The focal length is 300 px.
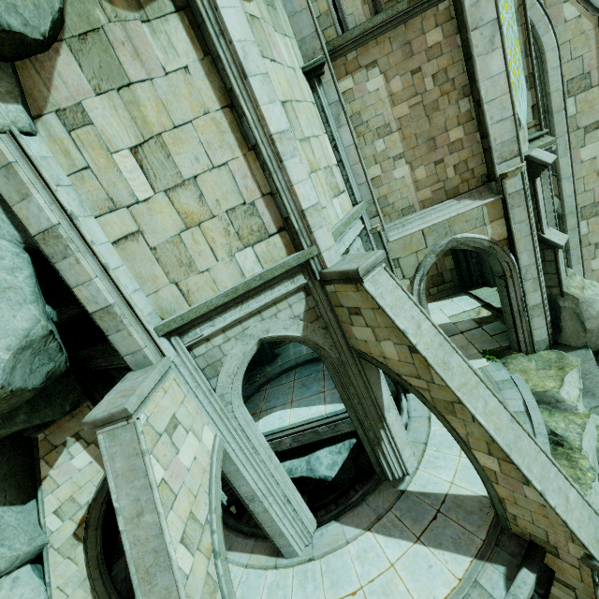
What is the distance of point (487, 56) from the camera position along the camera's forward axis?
25.2ft

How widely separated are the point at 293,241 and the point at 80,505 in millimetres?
8629

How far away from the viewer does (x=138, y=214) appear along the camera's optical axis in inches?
211

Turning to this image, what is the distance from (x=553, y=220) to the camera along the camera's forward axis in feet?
33.0

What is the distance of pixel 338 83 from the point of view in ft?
27.9

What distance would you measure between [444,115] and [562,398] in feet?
29.9

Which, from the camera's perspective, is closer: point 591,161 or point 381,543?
point 381,543

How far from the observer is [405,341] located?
571cm

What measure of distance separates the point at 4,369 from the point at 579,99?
65.4 feet

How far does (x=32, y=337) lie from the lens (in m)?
4.73

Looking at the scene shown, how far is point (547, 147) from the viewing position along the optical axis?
9.18 metres

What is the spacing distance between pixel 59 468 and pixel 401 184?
40.0 feet

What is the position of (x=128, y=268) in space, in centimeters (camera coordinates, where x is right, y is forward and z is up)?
(-314, 550, 58)

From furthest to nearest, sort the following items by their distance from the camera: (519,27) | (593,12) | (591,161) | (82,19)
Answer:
(591,161), (593,12), (519,27), (82,19)

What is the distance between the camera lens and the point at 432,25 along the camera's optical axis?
7.92 m

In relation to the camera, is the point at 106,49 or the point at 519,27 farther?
the point at 519,27

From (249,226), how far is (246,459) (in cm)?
521

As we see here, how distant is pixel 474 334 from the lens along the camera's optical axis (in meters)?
12.6

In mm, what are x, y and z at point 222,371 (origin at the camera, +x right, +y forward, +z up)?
(-1651, 6402, -1531)

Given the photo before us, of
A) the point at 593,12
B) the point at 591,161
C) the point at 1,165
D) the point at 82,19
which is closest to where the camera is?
the point at 1,165

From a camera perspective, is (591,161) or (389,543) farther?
(591,161)

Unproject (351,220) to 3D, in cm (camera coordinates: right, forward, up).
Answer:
(134, 773, 204)

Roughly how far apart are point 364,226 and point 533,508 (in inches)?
298
